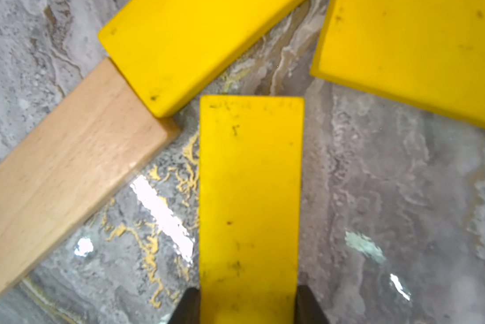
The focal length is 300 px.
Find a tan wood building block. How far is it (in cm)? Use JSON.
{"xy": [100, 135], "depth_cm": 9.0}
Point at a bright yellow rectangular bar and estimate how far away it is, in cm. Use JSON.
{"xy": [250, 127], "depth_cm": 8.5}
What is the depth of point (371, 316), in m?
0.104
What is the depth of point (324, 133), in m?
0.099
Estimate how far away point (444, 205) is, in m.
0.098
